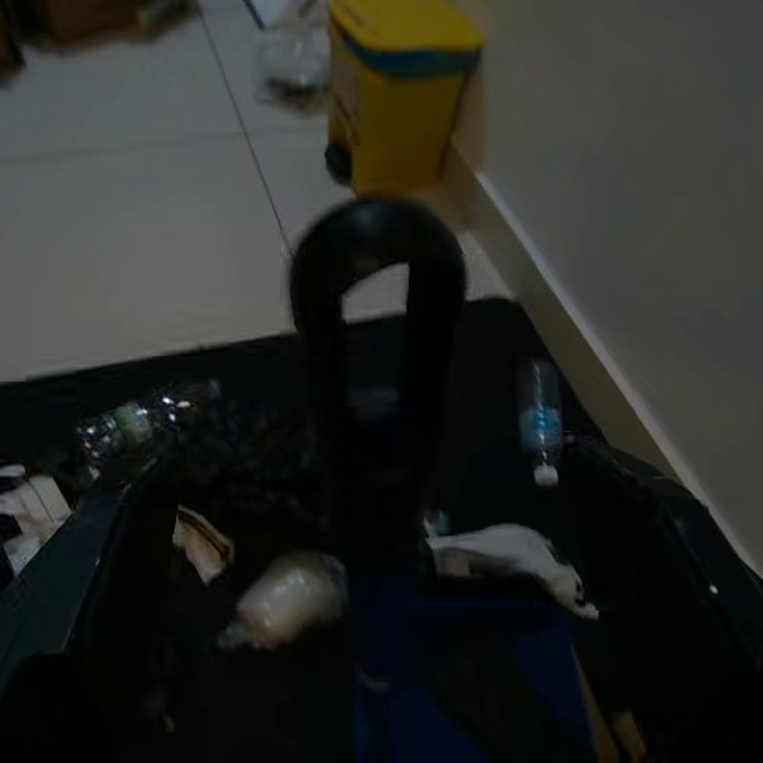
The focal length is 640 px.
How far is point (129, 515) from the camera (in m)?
0.08
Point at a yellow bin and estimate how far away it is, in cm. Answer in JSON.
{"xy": [402, 54], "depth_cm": 97.9}
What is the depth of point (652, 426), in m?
0.81
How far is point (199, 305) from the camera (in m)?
1.00
